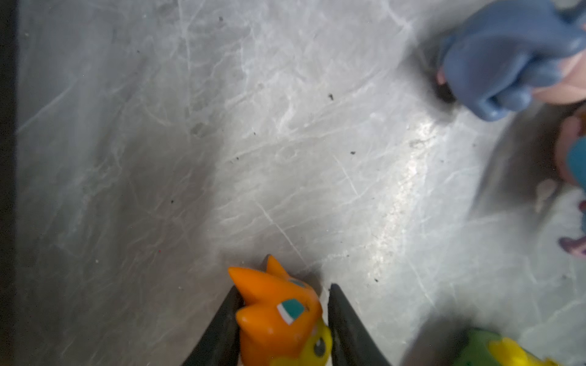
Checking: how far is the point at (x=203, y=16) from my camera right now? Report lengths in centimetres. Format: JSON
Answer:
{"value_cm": 9.1}
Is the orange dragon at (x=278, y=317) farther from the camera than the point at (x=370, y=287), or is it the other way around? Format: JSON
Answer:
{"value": "point at (x=370, y=287)"}
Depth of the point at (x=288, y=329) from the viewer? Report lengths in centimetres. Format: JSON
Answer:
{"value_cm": 7.3}
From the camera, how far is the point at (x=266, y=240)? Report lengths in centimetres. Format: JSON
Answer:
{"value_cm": 10.6}
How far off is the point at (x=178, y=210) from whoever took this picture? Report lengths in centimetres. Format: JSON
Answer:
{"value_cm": 10.8}
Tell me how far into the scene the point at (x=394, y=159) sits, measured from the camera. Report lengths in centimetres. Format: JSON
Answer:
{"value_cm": 9.2}
